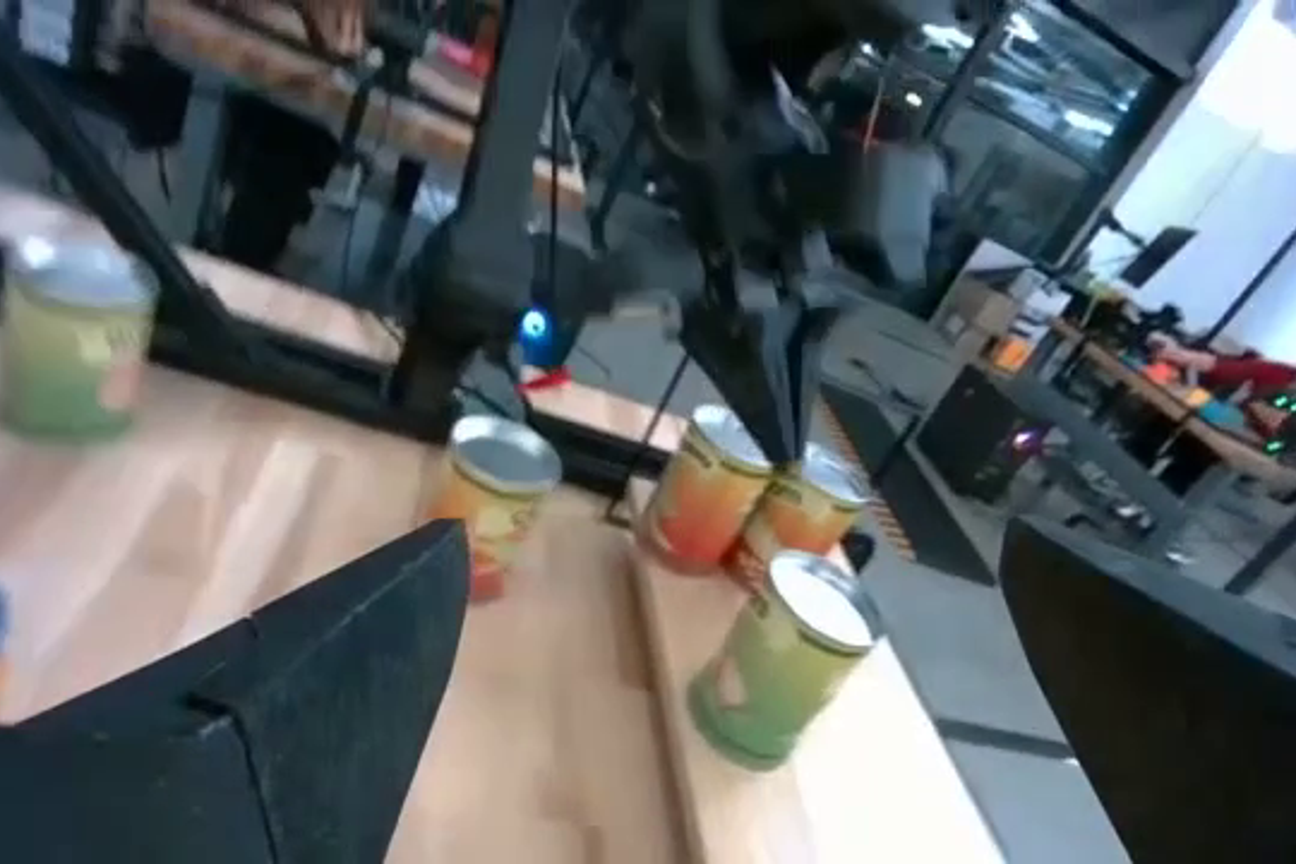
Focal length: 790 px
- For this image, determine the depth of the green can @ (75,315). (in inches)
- 16.1 inches.
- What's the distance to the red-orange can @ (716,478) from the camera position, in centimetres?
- 50.1 centimetres.
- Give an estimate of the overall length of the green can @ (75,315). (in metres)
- 0.112 metres.
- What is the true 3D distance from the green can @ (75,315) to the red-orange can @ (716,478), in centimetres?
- 36.3 centimetres.
